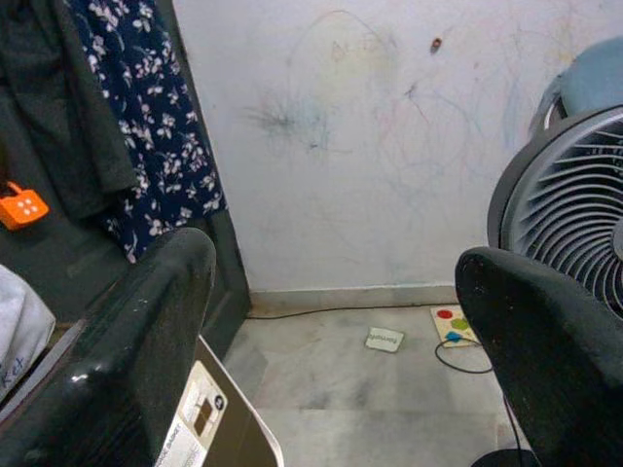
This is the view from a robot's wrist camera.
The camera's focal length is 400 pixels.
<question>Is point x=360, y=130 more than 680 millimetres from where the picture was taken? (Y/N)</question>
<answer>Y</answer>
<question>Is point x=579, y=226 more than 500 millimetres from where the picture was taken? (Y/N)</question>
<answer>N</answer>
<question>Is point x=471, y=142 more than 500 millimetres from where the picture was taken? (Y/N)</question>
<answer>Y</answer>
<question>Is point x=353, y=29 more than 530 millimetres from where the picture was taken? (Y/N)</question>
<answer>Y</answer>
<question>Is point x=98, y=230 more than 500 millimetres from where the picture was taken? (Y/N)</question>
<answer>Y</answer>
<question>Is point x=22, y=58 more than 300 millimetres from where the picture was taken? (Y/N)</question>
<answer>Y</answer>
